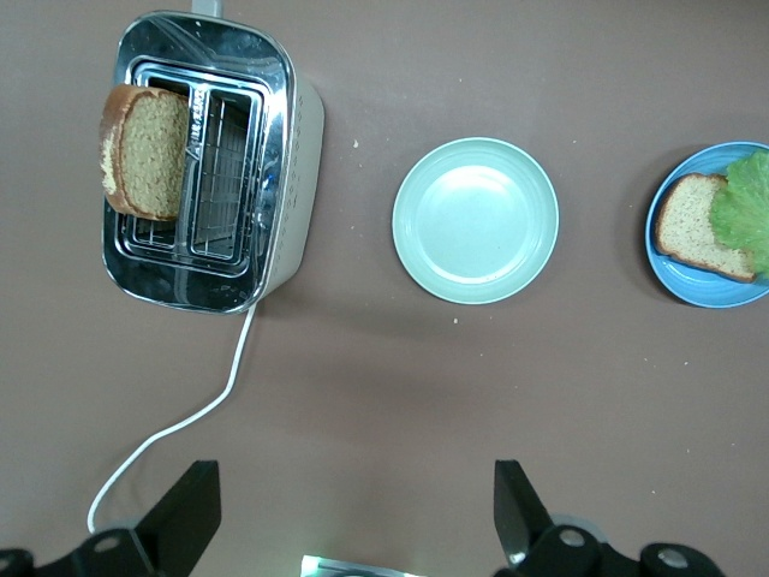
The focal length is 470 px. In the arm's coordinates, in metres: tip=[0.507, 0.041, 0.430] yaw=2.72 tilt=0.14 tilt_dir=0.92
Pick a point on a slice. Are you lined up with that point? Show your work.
Slice: at (142, 129)
Where the gripper would land: (391, 264)
Gap right in the picture ~ -0.189 m
Gap up in the picture ~ 0.147 m
Picture right, in the arm's axes = (cos(yaw), sin(yaw)) = (cos(2.72), sin(2.72)) = (-0.912, 0.409)
Picture up, in the arm's axes = (-sin(yaw), cos(yaw)) = (-0.409, -0.912)
Move = gap right * picture right + gap up * picture up = -0.189 * (-0.912, 0.409) + 0.147 * (-0.409, -0.912) = (0.112, -0.211) m
Target = tip + move = (0.507, 0.041) + (0.112, -0.211) = (0.619, -0.170) m
Distance to move = sqrt(0.112**2 + (-0.211)**2) = 0.239 m
Lined up (within 0.02 m)? 0.239 >= 0.02, so no
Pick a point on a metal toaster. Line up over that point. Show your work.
Metal toaster: at (233, 247)
Where the gripper would land: (391, 264)
Gap right in the picture ~ -0.135 m
Gap up in the picture ~ 0.048 m
Picture right, in the arm's axes = (cos(yaw), sin(yaw)) = (cos(2.72), sin(2.72)) = (-0.912, 0.409)
Picture up, in the arm's axes = (-sin(yaw), cos(yaw)) = (-0.409, -0.912)
Move = gap right * picture right + gap up * picture up = -0.135 * (-0.912, 0.409) + 0.048 * (-0.409, -0.912) = (0.103, -0.099) m
Target = tip + move = (0.507, 0.041) + (0.103, -0.099) = (0.610, -0.058) m
Distance to move = sqrt(0.103**2 + (-0.099)**2) = 0.143 m
Lined up to begin with (within 0.02 m)? 0.143 >= 0.02, so no
